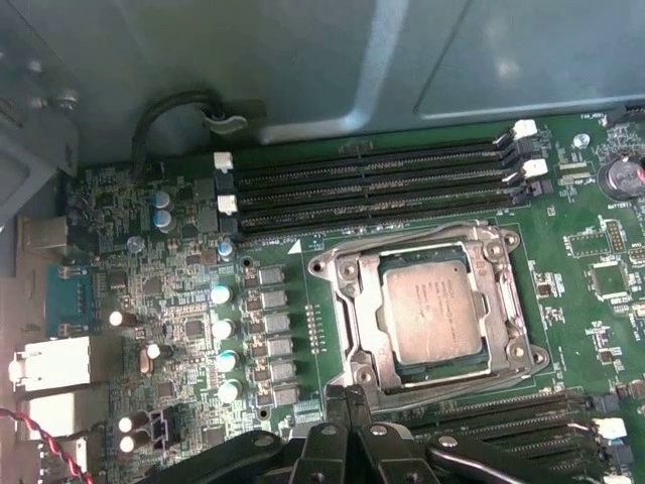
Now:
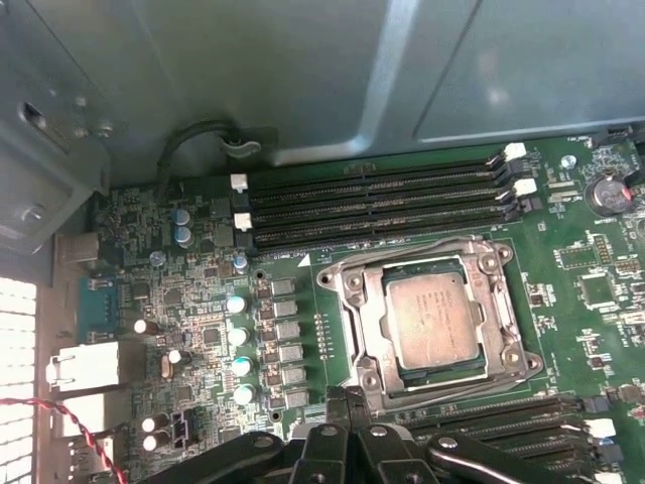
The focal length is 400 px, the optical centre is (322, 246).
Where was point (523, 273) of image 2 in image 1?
[530, 261]
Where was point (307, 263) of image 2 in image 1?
[298, 250]
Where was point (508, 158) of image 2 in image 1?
[517, 137]
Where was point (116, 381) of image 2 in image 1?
[87, 380]
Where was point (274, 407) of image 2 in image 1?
[262, 405]
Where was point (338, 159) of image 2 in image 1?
[332, 137]
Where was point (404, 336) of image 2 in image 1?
[402, 329]
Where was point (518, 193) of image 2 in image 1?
[527, 174]
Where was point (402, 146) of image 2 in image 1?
[402, 123]
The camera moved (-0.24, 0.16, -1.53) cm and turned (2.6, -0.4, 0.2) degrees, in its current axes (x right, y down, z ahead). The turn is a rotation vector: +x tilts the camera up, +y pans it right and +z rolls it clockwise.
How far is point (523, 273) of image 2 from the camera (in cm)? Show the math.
Match in image 1: (530, 261)
Lens distortion: small
Corrected for the turn = (530, 261) rotated by (-2.6, 0.4, -0.2) degrees = (534, 279)
Parallax in x = 534 - 523 = 11 px
Pixels from centre = 534 - 322 = 212 px
Depth = (focal length · move right - pixels from centre · move ahead) / parallax = (400 · (-0.24) - 212 · (-1.53)) / 11 = (-96 - (-324.36)) / 11 = 228.36 / 11 = 20.8 cm
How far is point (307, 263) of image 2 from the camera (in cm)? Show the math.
Match in image 1: (298, 250)
Lens distortion: small
Corrected for the turn = (298, 250) rotated by (-2.6, 0.4, -0.2) degrees = (301, 268)
Parallax in x = 301 - 307 = -6 px, too small to triangulate
Depth by eye ≈ 20.1 cm
